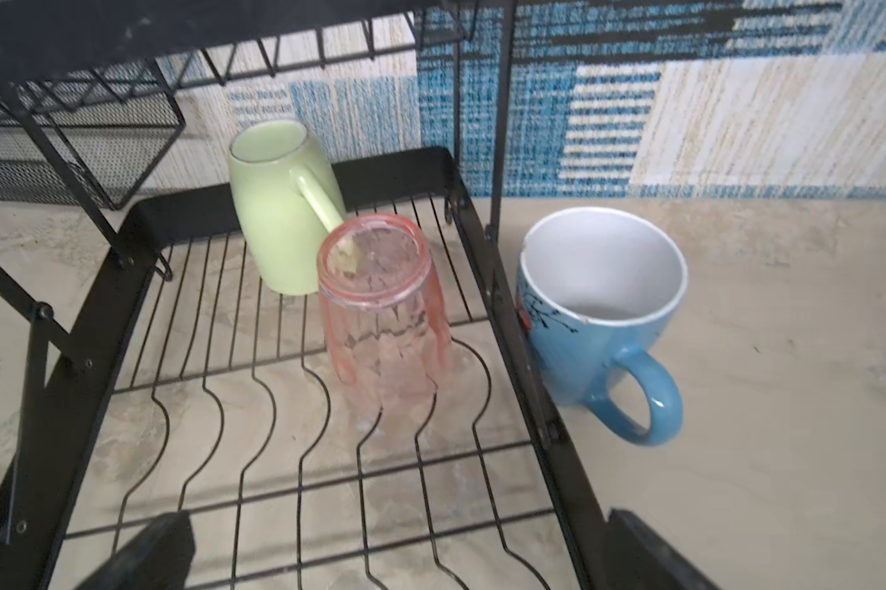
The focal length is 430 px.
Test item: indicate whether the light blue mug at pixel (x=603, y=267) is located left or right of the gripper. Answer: I'd say right.
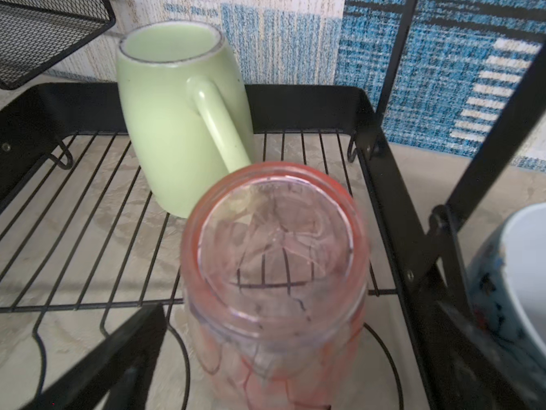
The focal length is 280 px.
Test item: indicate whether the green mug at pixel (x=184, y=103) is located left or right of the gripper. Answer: I'd say left.
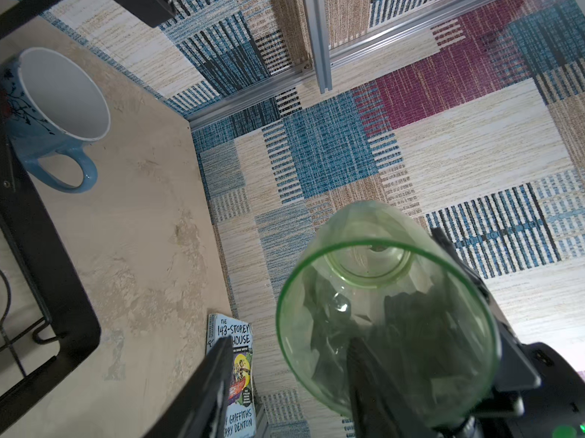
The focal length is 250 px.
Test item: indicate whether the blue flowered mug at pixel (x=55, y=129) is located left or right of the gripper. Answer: I'd say left.
